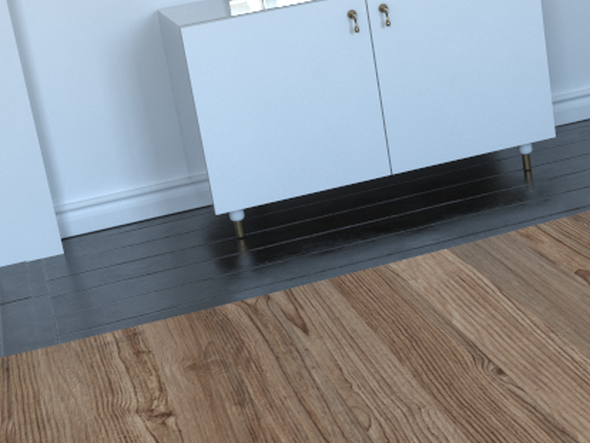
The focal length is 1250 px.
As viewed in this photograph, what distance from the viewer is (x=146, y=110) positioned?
14.7 ft

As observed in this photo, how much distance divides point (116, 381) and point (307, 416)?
10.5 inches

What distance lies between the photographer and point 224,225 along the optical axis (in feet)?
14.2

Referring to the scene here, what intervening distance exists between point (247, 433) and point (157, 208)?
3354 mm

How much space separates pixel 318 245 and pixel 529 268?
2.45 meters

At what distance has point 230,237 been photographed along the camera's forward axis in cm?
421

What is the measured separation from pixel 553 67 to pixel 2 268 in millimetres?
2189

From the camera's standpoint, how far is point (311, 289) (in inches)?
62.5

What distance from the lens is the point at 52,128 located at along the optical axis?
442cm

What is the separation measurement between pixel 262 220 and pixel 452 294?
112 inches

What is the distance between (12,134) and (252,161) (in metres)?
0.82

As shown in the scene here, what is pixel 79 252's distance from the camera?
4.32 metres

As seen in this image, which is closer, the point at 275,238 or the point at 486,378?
the point at 486,378

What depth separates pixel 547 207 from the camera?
3950 millimetres

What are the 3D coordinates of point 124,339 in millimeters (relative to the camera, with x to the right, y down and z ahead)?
(-204, 142, 1531)

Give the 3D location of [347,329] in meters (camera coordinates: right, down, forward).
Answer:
(0.06, 0.12, 1.45)

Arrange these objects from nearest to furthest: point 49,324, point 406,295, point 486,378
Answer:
point 486,378, point 406,295, point 49,324

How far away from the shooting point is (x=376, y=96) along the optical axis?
13.4ft

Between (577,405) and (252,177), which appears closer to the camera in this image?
(577,405)

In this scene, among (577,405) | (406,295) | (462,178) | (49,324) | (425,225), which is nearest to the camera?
(577,405)

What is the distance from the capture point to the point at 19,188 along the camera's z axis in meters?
4.24

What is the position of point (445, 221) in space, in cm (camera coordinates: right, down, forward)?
(48, 0, 399)

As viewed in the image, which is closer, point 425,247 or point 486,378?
point 486,378
